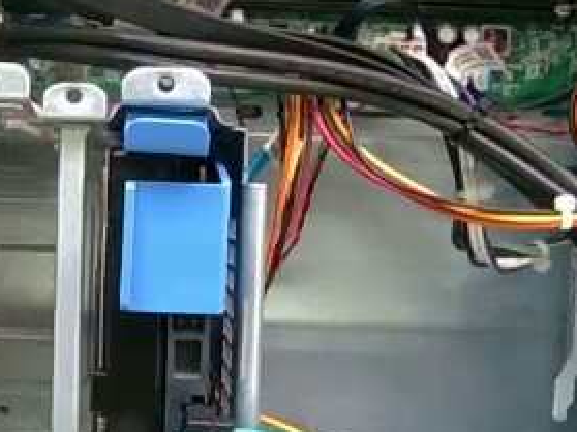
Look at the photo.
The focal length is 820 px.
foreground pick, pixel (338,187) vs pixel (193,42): Pixel (193,42).
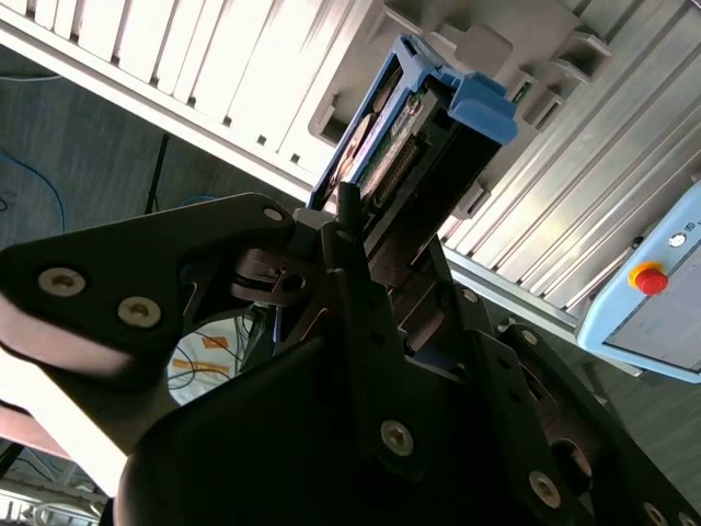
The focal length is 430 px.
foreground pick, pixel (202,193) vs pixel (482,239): Pixel (482,239).
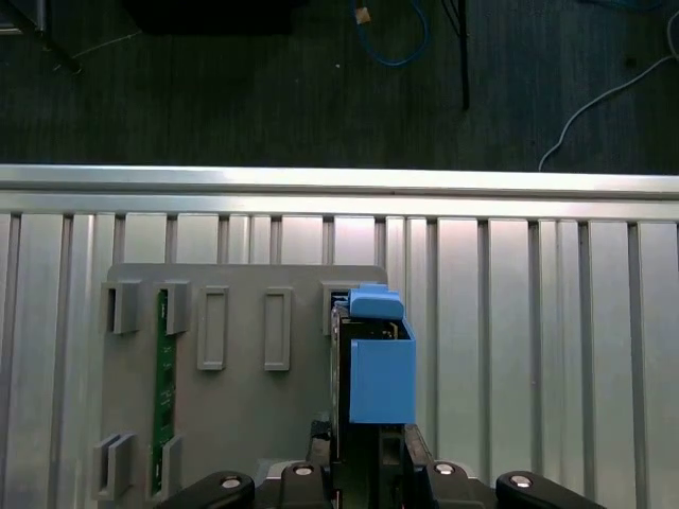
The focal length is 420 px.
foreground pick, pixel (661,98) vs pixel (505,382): Pixel (505,382).
